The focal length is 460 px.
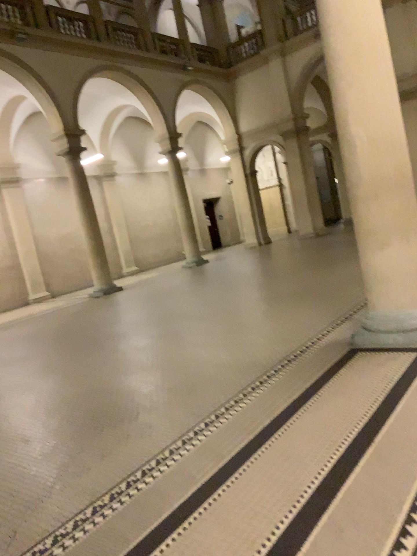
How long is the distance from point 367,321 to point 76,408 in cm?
272

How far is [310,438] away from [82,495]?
1363mm

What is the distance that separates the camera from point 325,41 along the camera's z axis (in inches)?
154

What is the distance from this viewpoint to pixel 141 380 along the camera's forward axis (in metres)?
4.51

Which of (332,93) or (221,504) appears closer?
(221,504)

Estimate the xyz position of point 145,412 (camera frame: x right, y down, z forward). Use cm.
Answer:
(-50, 113, 371)

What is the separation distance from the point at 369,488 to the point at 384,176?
263 centimetres

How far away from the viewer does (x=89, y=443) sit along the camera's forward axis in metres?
3.36

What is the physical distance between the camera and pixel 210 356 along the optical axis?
4.74 m

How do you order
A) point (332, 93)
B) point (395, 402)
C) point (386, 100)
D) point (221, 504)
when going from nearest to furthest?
point (221, 504), point (395, 402), point (386, 100), point (332, 93)

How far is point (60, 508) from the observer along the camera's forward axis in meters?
2.58

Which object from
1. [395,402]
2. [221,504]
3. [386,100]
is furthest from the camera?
[386,100]

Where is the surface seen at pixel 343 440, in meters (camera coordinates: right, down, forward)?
(0.77, 0.96, 2.61)

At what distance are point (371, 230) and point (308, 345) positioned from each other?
4.26 ft

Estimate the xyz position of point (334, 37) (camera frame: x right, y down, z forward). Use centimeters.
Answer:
(107, -198, 388)

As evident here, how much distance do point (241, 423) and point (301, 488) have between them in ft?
3.20

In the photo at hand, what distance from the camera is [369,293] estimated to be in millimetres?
4145

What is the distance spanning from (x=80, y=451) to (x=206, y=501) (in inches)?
50.1

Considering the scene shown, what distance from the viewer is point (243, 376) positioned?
4055 mm

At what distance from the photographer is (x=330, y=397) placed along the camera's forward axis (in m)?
3.22

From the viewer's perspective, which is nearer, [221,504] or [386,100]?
[221,504]

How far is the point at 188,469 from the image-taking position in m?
2.69
